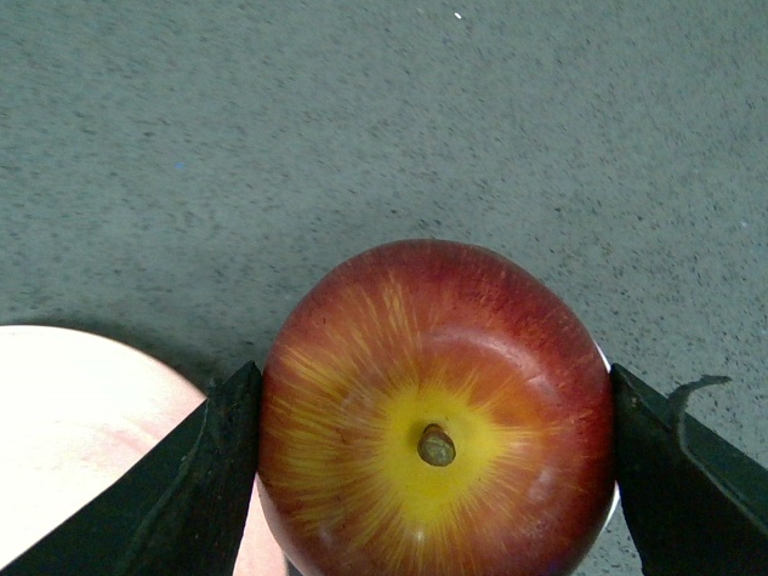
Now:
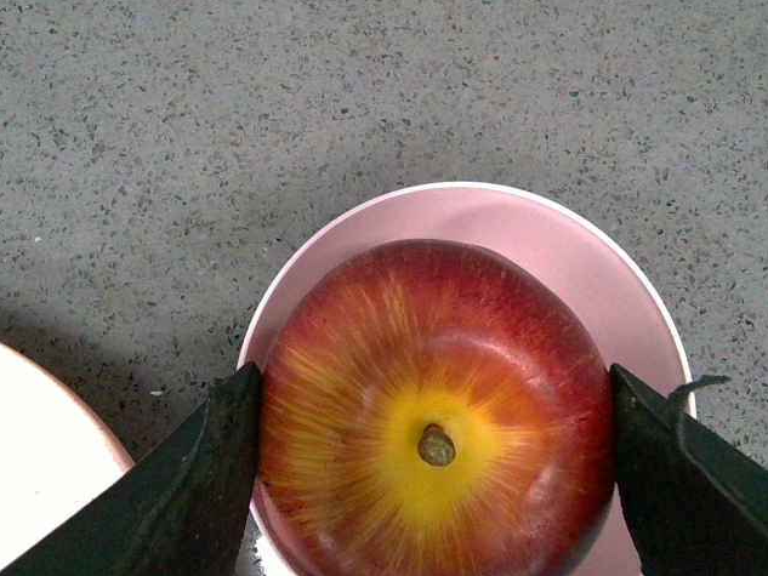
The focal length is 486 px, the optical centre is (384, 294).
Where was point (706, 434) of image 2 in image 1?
on the gripper
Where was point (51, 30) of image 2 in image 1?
[187, 140]
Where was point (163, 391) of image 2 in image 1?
hidden
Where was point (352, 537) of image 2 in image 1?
moved
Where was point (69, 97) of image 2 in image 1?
[198, 189]
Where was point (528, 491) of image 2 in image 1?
moved
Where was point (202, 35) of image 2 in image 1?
[293, 149]
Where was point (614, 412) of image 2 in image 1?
on the gripper
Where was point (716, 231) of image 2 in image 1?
[657, 315]
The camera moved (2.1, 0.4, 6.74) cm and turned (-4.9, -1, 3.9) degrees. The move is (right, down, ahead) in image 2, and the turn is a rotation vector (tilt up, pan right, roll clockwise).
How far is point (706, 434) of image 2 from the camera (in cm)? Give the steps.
Match in image 1: it moves with the camera, so can't triangulate
Estimated depth ≈ 7.7 cm
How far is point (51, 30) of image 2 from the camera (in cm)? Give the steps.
Match in image 1: (187, 140)
Lens distortion: small
Without the rotation = (187, 140) rotated by (4.9, 1, -3.9) degrees = (179, 108)
Disparity in x = 179 - 51 = 128 px
Pixels from centre = 179 - 384 = -205 px
Depth = (focal length × move right - pixels from centre × move ahead) / disparity = (486 × 2.1 - (-205) × 6.74) / 128 = (1020.6 - (-1381.7)) / 128 = 2402.3 / 128 = 18.8 cm
